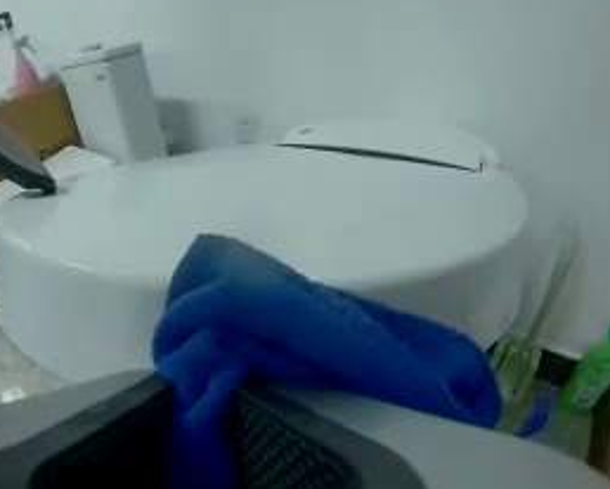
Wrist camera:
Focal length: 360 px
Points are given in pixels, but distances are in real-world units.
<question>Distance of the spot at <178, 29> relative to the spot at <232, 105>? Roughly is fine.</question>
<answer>Around 11 inches.</answer>
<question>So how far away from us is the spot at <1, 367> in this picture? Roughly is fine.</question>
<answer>Around 31 inches.</answer>
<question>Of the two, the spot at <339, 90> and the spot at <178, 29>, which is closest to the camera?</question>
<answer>The spot at <339, 90>.</answer>
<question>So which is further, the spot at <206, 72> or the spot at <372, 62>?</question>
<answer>The spot at <206, 72>.</answer>
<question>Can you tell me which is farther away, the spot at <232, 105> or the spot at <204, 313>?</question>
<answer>The spot at <232, 105>.</answer>
